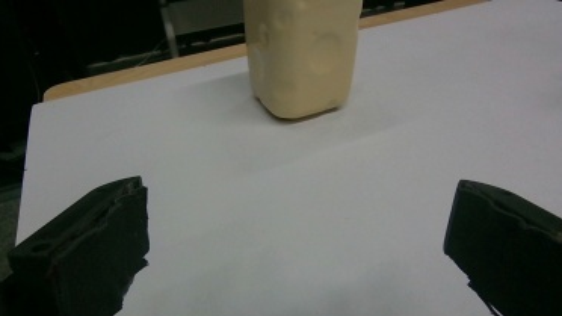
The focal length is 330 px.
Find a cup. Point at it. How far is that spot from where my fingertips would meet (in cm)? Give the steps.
Where the fingertips would meet: at (293, 203), depth ~ 11.4 cm
Cup: at (302, 58), depth ~ 26.5 cm
Forward = object depth - fingertip depth = 26.5 - 11.4 = 15.1 cm
Right of the fingertips ~ 2.0 cm
Down from the fingertips ~ -10.7 cm
Total distance = sqrt(forward**2 + right**2 + down**2) = sqrt(15.1**2 + 2.0**2 + (-10.7)**2) = 18.6 cm
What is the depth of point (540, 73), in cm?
36.2
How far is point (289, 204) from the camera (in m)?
0.232
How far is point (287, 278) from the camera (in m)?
0.190
